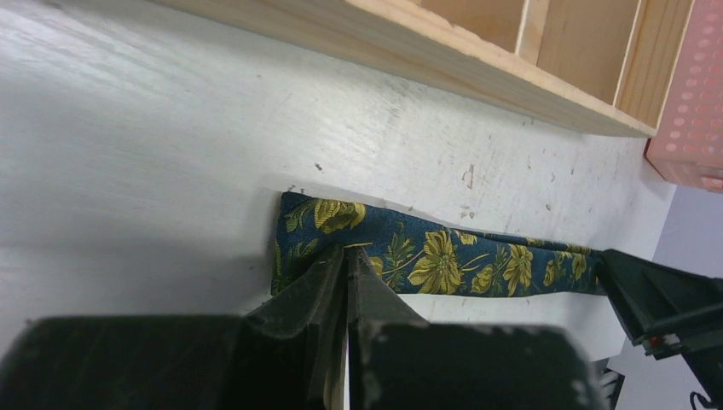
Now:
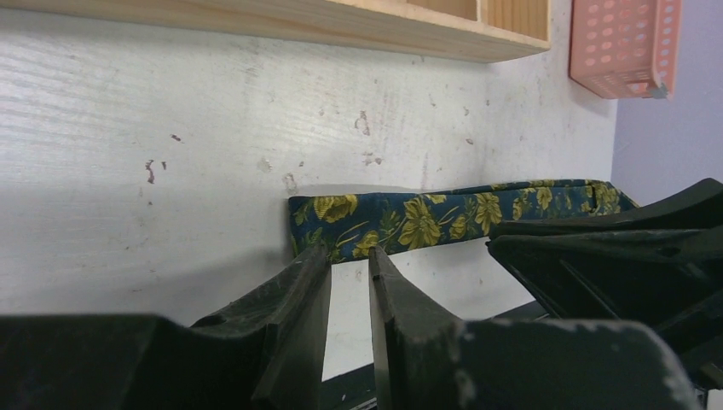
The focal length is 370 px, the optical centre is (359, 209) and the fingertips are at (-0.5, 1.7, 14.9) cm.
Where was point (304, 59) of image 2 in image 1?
[440, 107]
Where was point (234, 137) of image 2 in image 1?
[364, 174]
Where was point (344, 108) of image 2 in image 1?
[458, 160]
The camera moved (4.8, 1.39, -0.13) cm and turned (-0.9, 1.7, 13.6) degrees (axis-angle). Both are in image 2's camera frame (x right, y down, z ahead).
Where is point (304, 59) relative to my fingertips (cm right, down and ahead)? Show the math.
Same point in image 1: (440, 107)
Lens distortion: small
Corrected for the turn = (440, 107) rotated by (0.9, -1.7, -13.6) degrees = (402, 86)
Parallax in x = 402 - 304 = 98 px
Pixels from centre = 402 - 359 = 43 px
Depth = (focal length × move right - pixels from centre × move ahead) / parallax = (370 × 4.8 - 43 × (-0.13)) / 98 = (1776 - (-5.59)) / 98 = 1781.59 / 98 = 18.2 cm
Right of the camera = (x - centre x) × depth / focal length = (304 - 359) × 18.2 / 370 = -2.7 cm
Down from the camera = (y - centre y) × depth / focal length = (59 - 209) × 18.2 / 370 = -7.4 cm
Offset = (right, down, depth) - fingertips = (-2.7, -7.4, 18.2) - (-0.5, 1.7, 14.9) = (-2.2, -9.1, 3.3) cm
If I closed now, would that point be between the fingertips? no
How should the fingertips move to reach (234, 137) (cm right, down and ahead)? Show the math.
Same point in image 1: (364, 174)
Lens distortion: small
Corrected for the turn = (364, 174) rotated by (0.9, -1.7, -13.6) degrees = (344, 169)
Parallax in x = 344 - 234 = 110 px
Pixels from centre = 344 - 359 = -15 px
Depth = (focal length × move right - pixels from centre × move ahead) / parallax = (370 × 4.8 - (-15) × (-0.13)) / 110 = (1776 - 1.95) / 110 = 1774.05 / 110 = 16.1 cm
Right of the camera = (x - centre x) × depth / focal length = (234 - 359) × 16.1 / 370 = -5.4 cm
Down from the camera = (y - centre y) × depth / focal length = (137 - 209) × 16.1 / 370 = -3.1 cm
Offset = (right, down, depth) - fingertips = (-5.4, -3.1, 16.1) - (-0.5, 1.7, 14.9) = (-4.9, -4.8, 1.2) cm
If I closed now, would that point be between the fingertips? no
